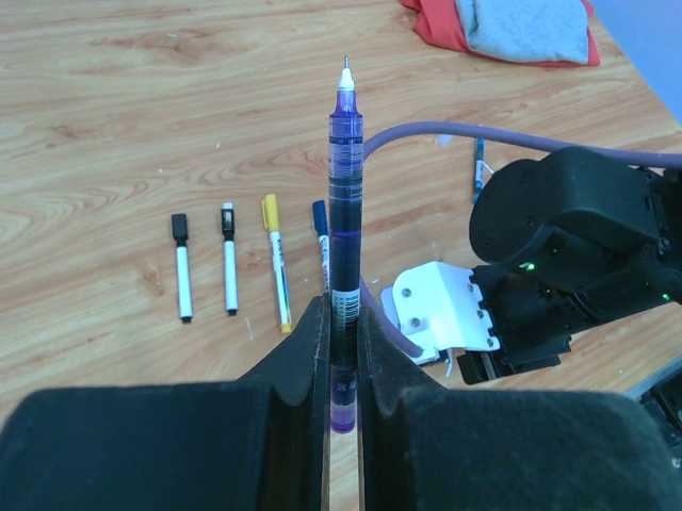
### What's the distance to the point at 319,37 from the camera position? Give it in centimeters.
53.3 cm

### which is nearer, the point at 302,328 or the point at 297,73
the point at 302,328

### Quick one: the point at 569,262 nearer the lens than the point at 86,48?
yes

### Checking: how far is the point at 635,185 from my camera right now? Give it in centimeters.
19.6 cm

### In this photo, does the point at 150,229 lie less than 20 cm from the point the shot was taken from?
no

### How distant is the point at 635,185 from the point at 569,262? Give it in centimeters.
4.7 cm

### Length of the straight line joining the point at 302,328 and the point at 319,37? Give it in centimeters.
52.0 cm

